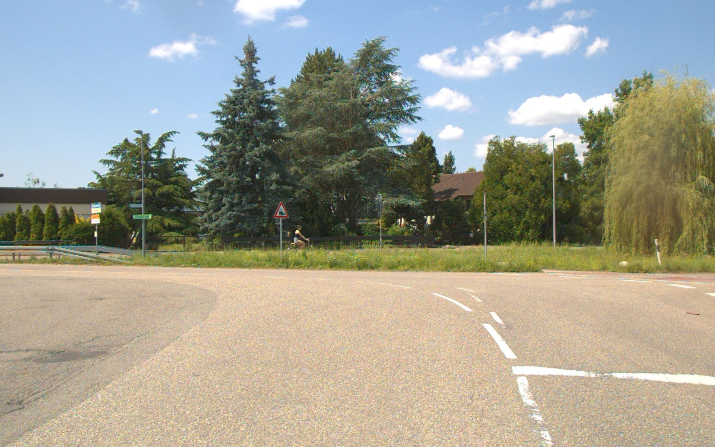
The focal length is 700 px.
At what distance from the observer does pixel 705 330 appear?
10074 mm

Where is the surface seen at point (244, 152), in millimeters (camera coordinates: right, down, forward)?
(-7955, -4756, 49170)

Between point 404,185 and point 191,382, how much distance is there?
168ft

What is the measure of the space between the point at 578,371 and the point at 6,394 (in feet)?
18.3

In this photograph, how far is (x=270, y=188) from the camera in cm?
4796

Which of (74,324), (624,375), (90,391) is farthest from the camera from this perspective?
(74,324)

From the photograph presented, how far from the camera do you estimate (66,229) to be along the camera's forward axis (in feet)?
149

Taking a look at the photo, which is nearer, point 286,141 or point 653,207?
point 653,207

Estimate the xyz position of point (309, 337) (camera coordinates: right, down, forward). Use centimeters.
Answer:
(-64, 145, 928)

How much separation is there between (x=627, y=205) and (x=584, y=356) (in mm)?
30552

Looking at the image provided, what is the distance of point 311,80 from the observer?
6502cm

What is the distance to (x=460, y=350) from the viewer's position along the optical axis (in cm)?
833

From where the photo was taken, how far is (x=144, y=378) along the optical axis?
6934 mm

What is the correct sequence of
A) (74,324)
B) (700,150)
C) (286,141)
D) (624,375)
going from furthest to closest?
1. (286,141)
2. (700,150)
3. (74,324)
4. (624,375)

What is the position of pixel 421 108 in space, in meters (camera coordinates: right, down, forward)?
(5.57, -9.51, 60.51)

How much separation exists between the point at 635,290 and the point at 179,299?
9912 millimetres

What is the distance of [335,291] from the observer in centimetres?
1524

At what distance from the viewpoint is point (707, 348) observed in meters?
8.67

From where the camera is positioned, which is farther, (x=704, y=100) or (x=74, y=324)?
(x=704, y=100)

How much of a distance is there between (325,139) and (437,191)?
59.5 feet

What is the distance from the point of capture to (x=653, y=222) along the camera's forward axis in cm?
3505

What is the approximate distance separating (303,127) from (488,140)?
16083 millimetres

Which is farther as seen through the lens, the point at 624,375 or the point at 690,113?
the point at 690,113
